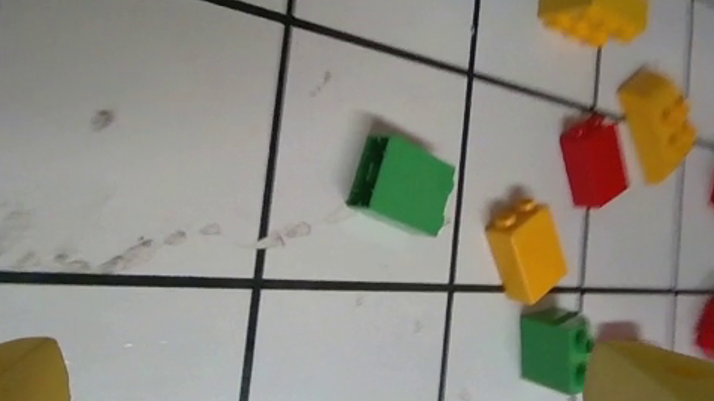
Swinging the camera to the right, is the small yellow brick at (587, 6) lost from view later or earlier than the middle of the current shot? later
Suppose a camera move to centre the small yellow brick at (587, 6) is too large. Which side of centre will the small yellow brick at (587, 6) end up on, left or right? left
